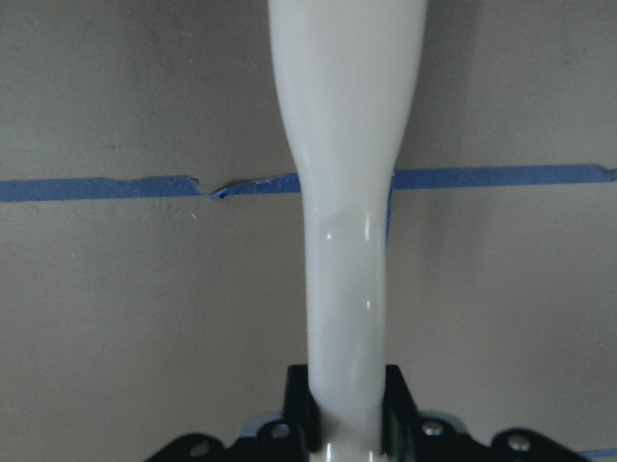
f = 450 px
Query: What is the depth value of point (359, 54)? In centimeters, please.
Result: 10.6 centimeters
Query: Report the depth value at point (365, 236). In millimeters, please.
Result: 118 millimeters
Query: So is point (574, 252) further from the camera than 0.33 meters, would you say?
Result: no
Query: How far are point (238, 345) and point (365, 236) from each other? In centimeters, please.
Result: 15.4 centimeters
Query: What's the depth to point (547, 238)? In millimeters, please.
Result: 230 millimeters
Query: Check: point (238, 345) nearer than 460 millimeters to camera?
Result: yes
